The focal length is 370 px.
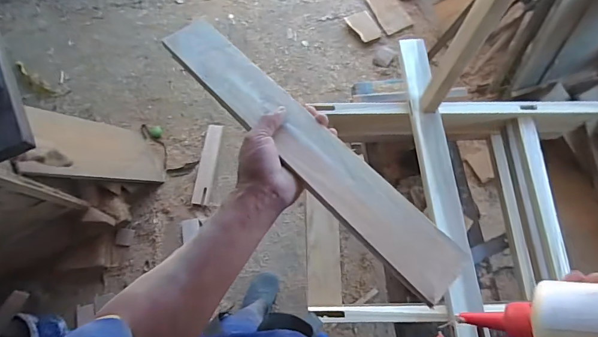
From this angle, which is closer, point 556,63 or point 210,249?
point 210,249

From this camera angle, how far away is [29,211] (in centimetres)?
117.0

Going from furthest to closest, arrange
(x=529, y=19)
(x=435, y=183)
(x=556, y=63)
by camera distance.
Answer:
(x=556, y=63)
(x=529, y=19)
(x=435, y=183)

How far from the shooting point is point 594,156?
58.38 inches

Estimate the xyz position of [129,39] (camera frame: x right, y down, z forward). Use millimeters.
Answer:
(-849, -645, 1841)

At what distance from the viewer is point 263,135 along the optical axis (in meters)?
0.41

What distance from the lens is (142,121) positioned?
5.599 ft

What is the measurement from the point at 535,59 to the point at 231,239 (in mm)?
1497

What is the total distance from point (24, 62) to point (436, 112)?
198.0 cm

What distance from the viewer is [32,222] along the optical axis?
4.003ft

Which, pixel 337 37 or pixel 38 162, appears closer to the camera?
pixel 38 162

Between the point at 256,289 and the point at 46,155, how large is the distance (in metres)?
0.82

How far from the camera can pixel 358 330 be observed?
1.35m

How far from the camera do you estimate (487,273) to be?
952 mm

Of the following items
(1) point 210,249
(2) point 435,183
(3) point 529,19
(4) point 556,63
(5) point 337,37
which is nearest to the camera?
(1) point 210,249

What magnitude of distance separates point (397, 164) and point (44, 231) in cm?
123.4

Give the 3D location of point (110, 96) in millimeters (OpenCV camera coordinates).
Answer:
(-897, -344, 1753)

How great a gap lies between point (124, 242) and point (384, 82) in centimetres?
119.4

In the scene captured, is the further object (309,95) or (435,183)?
(309,95)

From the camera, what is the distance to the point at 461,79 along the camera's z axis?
173.7 centimetres

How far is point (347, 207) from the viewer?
0.40m

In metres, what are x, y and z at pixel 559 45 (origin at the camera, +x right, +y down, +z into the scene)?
(0.973, -0.460, 1.377)

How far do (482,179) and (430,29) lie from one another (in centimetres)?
74.5
